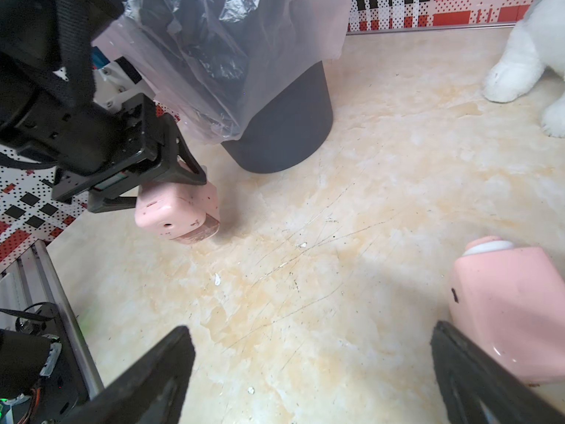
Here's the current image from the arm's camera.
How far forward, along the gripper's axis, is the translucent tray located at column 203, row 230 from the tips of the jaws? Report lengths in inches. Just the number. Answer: 7.3
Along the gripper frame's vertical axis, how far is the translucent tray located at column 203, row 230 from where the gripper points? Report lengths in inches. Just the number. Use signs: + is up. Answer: -2.8
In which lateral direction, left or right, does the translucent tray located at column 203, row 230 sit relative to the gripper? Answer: left
